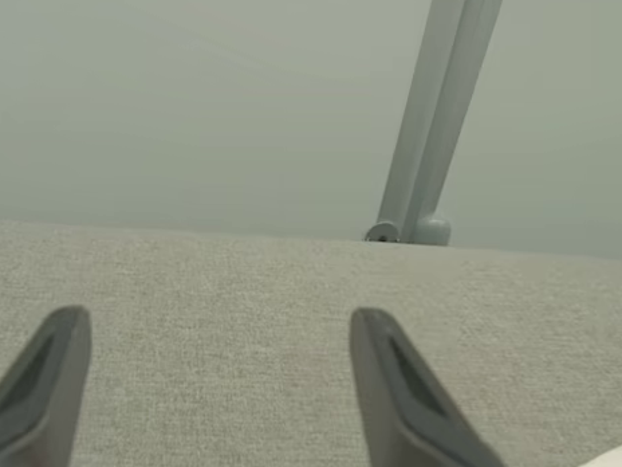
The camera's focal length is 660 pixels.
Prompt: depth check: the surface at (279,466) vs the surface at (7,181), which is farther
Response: the surface at (7,181)

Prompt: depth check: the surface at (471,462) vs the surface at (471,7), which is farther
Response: the surface at (471,7)

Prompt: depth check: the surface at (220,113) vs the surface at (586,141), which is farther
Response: the surface at (586,141)

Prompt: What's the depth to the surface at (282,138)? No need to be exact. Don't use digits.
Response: sixty-five centimetres

